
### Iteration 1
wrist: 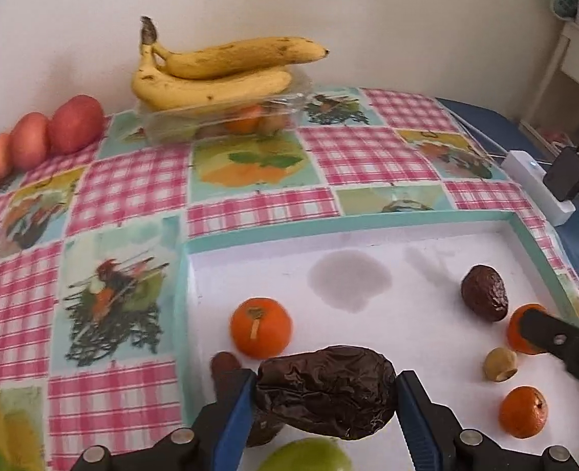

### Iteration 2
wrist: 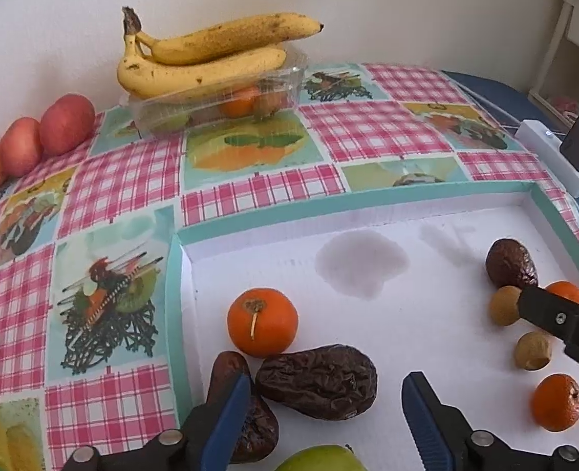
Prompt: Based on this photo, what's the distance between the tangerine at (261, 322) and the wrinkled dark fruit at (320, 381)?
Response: Looks like 38 mm.

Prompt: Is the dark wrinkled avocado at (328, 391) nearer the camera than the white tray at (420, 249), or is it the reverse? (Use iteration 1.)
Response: The dark wrinkled avocado.

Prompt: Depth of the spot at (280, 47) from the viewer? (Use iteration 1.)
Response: Approximately 305 mm.

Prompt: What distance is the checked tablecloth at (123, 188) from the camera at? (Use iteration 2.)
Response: Approximately 251 mm.

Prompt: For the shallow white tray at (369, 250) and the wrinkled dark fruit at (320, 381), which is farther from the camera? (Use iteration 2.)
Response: The shallow white tray is the more distant one.

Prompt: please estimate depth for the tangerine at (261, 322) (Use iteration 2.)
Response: Roughly 141 mm.

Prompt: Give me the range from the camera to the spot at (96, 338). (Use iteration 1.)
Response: The spot at (96, 338) sits about 184 mm away.

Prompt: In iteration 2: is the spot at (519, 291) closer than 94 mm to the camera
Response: No

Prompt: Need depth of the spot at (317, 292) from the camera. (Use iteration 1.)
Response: Looks like 211 mm.

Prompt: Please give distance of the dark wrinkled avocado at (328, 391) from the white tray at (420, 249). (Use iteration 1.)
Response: roughly 174 mm

